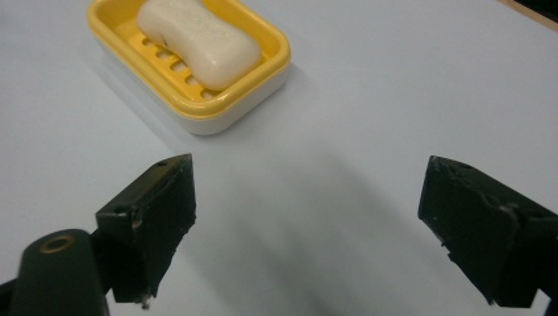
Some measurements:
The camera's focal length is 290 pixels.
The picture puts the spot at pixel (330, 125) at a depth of 21.7 centimeters.
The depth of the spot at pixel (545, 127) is 23.8 centimeters.
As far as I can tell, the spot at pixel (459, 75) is 25.6 centimeters from the camera.
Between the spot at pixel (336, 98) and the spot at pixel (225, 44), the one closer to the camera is the spot at pixel (225, 44).
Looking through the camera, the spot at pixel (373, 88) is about 23.8 centimeters away.
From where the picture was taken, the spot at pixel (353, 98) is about 23.1 centimeters away.
